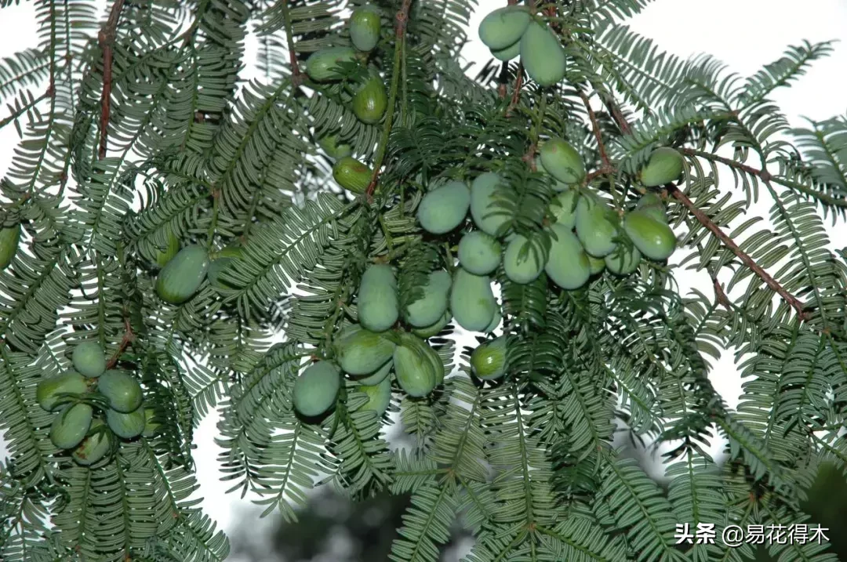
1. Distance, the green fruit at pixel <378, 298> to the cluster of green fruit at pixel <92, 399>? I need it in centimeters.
13.5 cm
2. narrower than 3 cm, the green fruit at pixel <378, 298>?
yes
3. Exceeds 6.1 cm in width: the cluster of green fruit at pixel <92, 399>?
no
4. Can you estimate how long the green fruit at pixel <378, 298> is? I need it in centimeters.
2.5 cm
